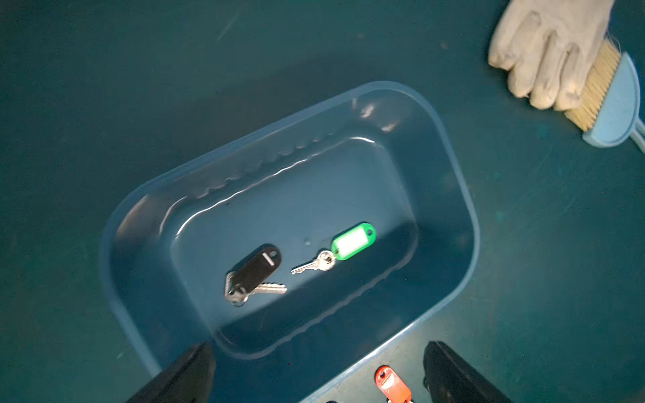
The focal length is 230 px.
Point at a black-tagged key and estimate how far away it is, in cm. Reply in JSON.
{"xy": [249, 276], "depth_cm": 20.0}
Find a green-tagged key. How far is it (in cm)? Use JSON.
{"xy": [348, 244], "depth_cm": 21.9}
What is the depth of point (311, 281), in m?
0.217
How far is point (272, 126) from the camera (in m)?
0.144
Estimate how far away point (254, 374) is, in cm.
19.3
